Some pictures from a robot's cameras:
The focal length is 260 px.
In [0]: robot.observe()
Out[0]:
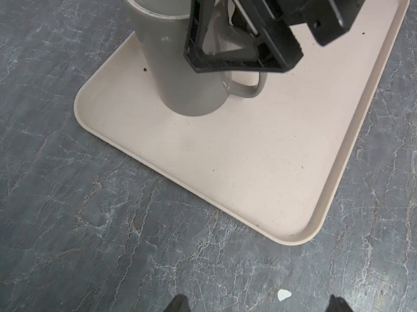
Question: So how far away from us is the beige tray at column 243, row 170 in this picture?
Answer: About 10.2 inches.

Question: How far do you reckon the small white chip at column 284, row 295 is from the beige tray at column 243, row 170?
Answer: About 4.4 inches.

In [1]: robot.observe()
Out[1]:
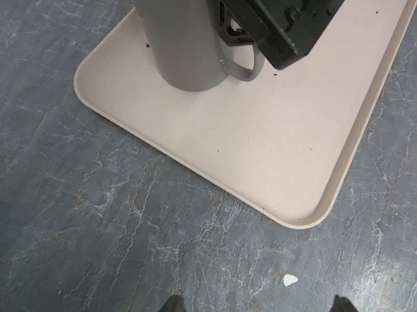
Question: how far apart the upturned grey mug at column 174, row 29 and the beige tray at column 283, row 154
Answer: About 5.3 inches.

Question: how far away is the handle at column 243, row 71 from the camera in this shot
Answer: About 10.7 inches.

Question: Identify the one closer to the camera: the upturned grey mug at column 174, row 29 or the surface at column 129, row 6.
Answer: The upturned grey mug at column 174, row 29.

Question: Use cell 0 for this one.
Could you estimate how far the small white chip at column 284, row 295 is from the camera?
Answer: About 8.6 inches.

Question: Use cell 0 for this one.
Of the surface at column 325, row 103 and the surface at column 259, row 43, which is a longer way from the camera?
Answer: The surface at column 325, row 103.

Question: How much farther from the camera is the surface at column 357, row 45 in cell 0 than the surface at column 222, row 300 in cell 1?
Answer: 3.6 inches.

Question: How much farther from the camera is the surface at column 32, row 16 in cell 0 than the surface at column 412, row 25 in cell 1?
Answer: 2.7 inches.

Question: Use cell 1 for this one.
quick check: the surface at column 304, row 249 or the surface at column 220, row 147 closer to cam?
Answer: The surface at column 304, row 249.

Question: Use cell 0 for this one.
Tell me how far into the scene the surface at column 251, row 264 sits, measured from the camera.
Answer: About 9.1 inches.

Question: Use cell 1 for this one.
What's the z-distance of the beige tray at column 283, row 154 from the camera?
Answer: About 9.6 inches.

